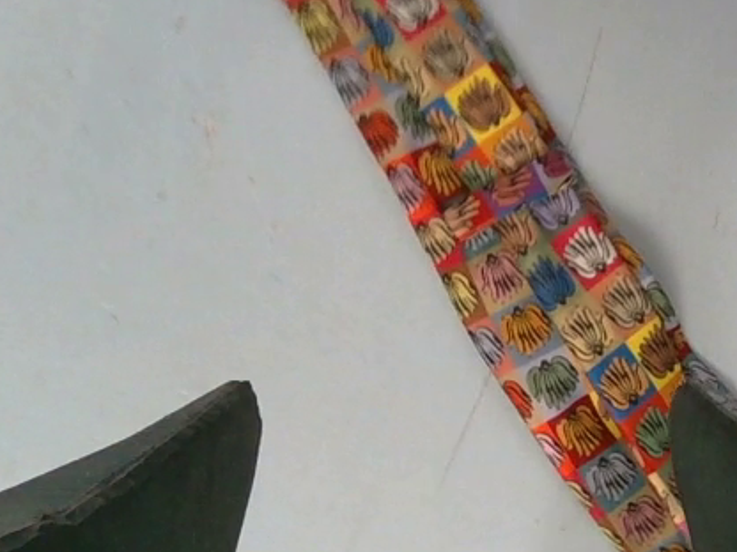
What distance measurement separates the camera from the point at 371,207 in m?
0.29

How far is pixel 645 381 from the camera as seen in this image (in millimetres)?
272

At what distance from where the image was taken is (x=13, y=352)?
28.2 cm

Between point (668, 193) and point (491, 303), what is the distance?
3.37 inches

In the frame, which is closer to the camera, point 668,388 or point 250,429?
point 250,429

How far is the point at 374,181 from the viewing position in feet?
0.95

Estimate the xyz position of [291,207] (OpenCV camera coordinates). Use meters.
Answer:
(-0.027, -0.025, 0.288)

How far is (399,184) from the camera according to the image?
285 mm

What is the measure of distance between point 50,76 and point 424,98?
13.2 centimetres

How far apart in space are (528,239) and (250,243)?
0.10m

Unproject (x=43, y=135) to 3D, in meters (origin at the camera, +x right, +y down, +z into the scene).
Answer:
(-0.113, -0.049, 0.287)

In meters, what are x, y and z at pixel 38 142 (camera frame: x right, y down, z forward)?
(-0.115, -0.047, 0.286)

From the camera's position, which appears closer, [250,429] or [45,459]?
[250,429]

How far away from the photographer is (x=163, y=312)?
0.28 meters

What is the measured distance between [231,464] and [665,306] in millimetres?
193

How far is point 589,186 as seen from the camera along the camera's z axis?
29.1cm

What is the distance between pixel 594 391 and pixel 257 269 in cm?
13.2

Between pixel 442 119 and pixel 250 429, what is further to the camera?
pixel 442 119

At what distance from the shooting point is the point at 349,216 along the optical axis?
11.35 inches

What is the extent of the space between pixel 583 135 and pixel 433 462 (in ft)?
0.46

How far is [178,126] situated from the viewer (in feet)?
0.95
